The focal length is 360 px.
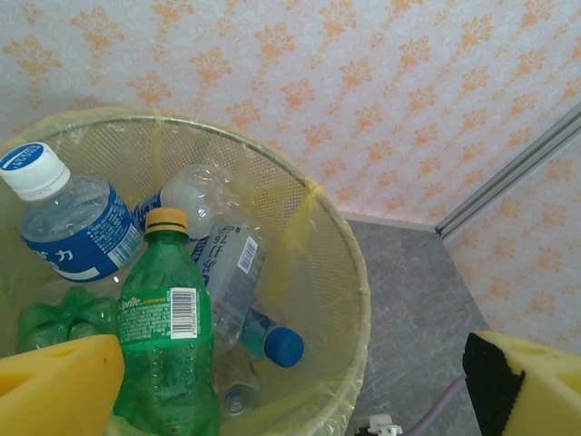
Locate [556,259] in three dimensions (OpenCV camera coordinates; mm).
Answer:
(557, 84, 730)

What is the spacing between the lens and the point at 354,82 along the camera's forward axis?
0.571 meters

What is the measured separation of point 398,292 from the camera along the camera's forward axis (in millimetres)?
710

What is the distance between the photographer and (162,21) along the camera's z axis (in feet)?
1.463

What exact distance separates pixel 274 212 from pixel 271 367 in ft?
0.468

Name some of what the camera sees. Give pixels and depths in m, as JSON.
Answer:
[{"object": "green bottle", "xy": [168, 336], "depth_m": 0.212}]

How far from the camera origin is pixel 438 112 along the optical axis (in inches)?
25.75

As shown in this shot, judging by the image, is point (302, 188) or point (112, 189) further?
point (302, 188)

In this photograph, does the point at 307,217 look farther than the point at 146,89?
No

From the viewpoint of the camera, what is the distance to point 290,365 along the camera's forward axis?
0.299 meters

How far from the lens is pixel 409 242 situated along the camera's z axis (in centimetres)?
83.9

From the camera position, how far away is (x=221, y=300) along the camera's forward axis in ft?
0.956

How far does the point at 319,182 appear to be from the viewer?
0.739m

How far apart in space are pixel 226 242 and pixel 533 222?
2.467ft

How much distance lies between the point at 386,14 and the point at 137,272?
47.5cm

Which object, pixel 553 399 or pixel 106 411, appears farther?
pixel 106 411

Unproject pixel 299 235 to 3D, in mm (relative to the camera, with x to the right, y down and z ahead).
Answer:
(12, 16, 335)

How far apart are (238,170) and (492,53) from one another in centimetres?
50.0
